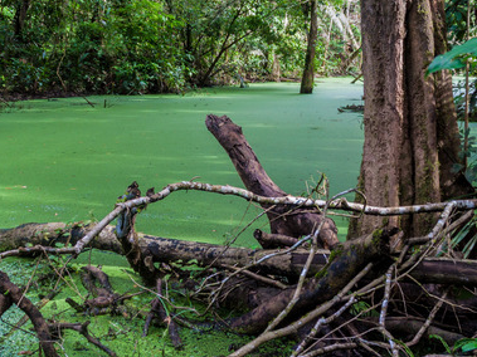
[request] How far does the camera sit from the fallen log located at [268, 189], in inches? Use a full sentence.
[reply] The z-distance from the camera to the fallen log located at [268, 189] is 167.6 inches.
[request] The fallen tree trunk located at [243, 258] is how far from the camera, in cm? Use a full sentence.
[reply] The camera is separated from the fallen tree trunk located at [243, 258] by 372.3 centimetres.
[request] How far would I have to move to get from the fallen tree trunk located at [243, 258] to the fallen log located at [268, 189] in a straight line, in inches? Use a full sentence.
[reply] The 3D distance between the fallen tree trunk located at [243, 258] and the fallen log located at [268, 189] comes to 24.4 inches.
